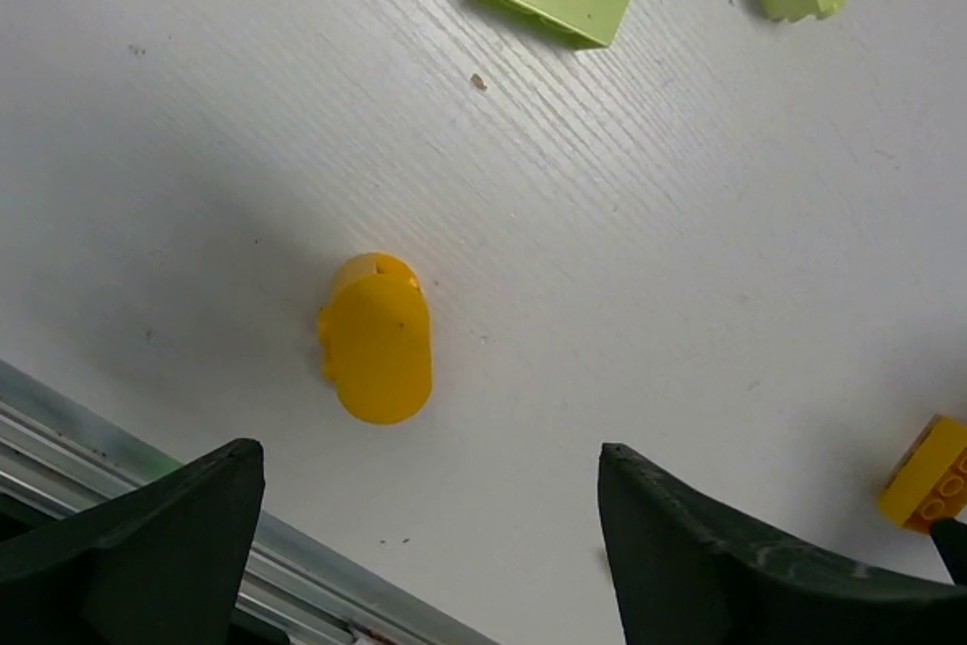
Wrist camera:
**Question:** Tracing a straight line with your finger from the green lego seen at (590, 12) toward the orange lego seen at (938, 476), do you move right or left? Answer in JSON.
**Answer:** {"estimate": "right"}

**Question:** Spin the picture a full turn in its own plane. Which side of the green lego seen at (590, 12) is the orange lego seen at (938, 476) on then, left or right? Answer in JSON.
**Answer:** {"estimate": "right"}

